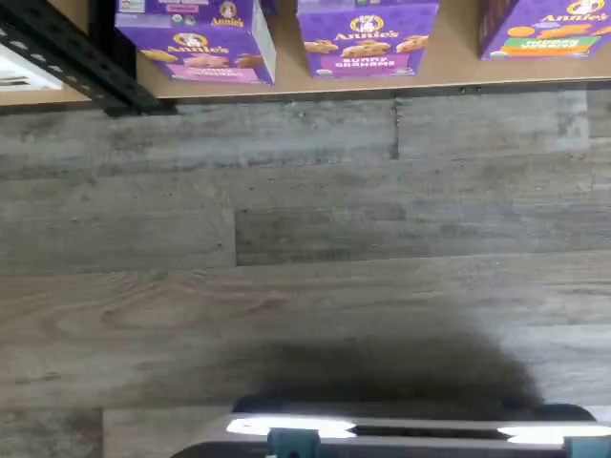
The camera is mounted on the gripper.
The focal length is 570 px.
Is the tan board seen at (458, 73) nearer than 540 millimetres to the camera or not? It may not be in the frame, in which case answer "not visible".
No.

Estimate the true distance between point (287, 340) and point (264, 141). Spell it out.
Two hundred eighty-nine millimetres.

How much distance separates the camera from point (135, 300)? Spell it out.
Eight hundred forty millimetres.

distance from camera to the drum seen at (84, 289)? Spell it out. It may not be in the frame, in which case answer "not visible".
not visible

